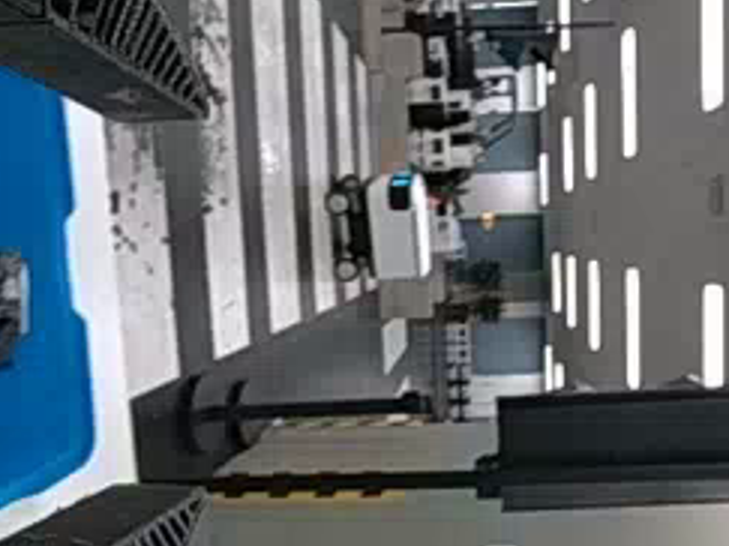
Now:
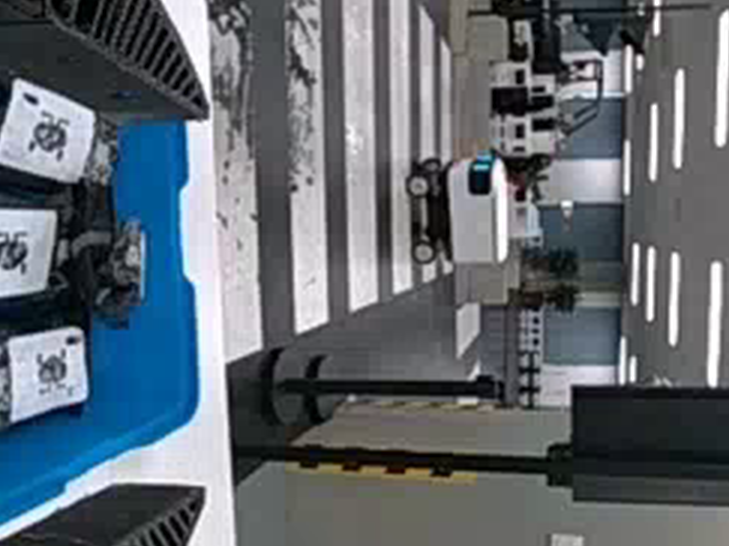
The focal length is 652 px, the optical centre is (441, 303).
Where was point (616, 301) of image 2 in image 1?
[539, 310]
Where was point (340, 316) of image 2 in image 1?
[262, 338]
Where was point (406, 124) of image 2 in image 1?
[323, 141]
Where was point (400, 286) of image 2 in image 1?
[323, 305]
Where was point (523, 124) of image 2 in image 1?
[441, 139]
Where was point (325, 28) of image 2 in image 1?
[234, 45]
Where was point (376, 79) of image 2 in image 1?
[290, 96]
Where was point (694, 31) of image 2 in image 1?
[600, 47]
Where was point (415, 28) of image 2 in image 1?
[328, 45]
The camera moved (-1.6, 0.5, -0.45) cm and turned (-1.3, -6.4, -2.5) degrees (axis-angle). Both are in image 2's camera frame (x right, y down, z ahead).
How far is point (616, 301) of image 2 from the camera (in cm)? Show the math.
Same point in image 1: (539, 310)
Lens distortion: small
With the camera's turn undone = (539, 310) rotated by (1.3, 6.4, 2.5) degrees = (615, 301)
Parallax in x = 615 - 616 = -1 px, too small to triangulate
Estimated depth ~ 1053.6 cm
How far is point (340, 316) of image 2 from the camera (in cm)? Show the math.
Same point in image 1: (262, 338)
Lens distortion: small
With the camera's turn undone = (262, 338) rotated by (1.3, 6.4, 2.5) degrees = (337, 316)
Parallax in x = 337 - 340 = -3 px, too small to triangulate
Estimated depth ~ 340.6 cm
